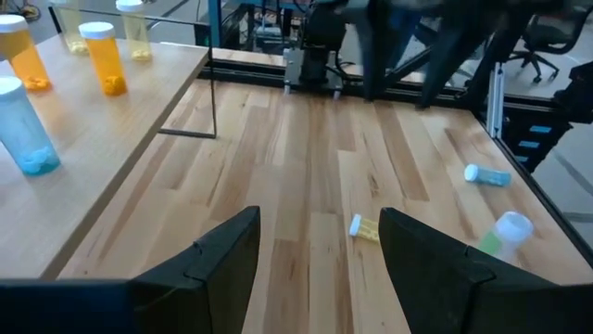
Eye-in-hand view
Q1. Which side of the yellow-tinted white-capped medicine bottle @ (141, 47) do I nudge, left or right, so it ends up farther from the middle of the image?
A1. right

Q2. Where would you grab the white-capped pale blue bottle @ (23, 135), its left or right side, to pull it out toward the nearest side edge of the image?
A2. left

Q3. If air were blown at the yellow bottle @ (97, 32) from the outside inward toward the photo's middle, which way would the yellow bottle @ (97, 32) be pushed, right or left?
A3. right

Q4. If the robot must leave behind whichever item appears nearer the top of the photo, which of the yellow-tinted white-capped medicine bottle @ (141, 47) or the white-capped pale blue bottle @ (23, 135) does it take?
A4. the white-capped pale blue bottle

